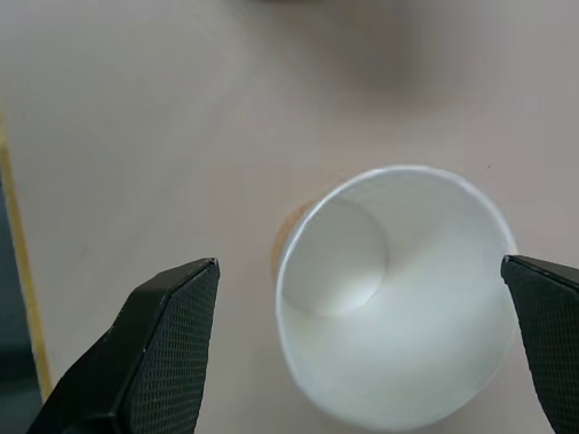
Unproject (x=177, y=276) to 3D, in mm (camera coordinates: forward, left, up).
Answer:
(88, 21, -12)

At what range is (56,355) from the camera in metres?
0.189

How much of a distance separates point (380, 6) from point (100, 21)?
0.121 m

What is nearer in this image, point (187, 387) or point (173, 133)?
point (187, 387)

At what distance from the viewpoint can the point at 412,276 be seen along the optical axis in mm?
196

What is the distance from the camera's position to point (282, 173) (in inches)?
8.01

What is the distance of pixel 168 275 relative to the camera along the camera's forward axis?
3.57 inches

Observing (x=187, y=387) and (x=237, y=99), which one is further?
(x=237, y=99)

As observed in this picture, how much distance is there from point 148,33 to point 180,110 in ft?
0.109

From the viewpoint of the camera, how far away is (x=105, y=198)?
0.624 feet

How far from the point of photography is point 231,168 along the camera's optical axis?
0.200 m

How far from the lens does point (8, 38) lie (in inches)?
7.08

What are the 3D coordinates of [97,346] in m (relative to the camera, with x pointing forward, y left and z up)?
(0.067, 0.028, -0.019)

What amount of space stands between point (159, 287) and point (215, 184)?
0.122 metres

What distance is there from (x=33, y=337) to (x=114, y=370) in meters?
0.152

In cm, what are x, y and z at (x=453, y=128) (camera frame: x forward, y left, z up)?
(21.7, -8.0, 4.3)

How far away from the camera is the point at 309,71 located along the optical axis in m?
0.203

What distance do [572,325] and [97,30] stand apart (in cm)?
19.3

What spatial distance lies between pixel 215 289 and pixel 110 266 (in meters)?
0.106

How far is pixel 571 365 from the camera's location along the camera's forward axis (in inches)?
2.90
